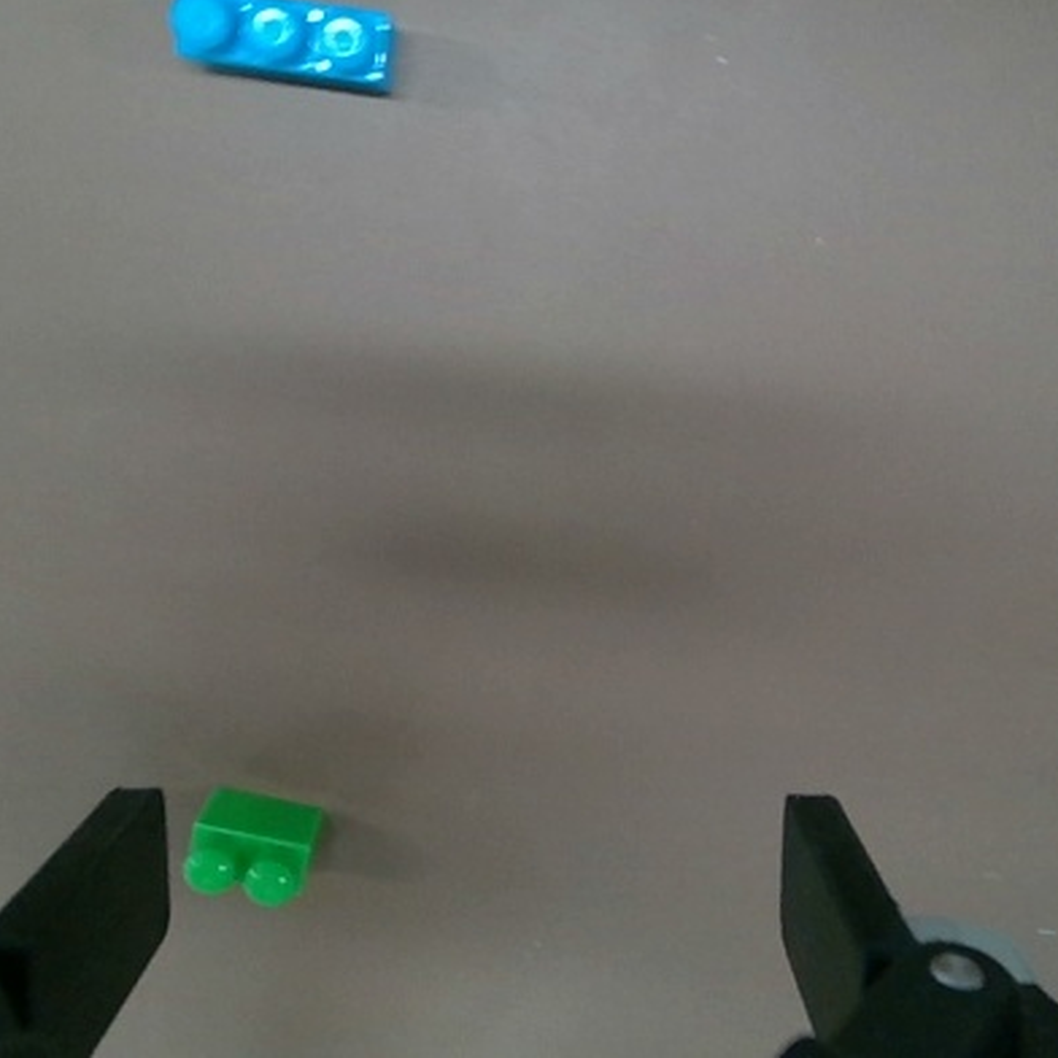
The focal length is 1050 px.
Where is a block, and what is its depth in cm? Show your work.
Position in the image: (287, 39)
Opposite edges: (171, 22), (393, 54)
Span in pixels = √((393 − 171)² + (54 − 22)²) = 224 px
Physical span ≈ 9.8 cm
Depth = focal length × physical span ÷ span in pixels = 1050 × 9.8 ÷ 224 = 45.9 cm
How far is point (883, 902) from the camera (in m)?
0.123
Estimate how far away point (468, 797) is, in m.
0.593
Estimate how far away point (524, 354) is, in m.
0.541
